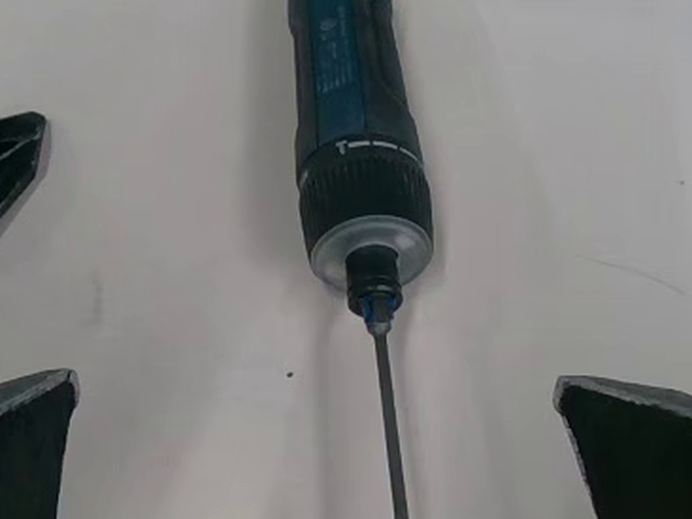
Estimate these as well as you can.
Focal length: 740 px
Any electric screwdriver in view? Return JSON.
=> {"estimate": true}
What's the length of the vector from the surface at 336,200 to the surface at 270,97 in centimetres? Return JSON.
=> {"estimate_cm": 7.9}
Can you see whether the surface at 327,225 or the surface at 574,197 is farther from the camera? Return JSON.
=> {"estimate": "surface at 574,197"}
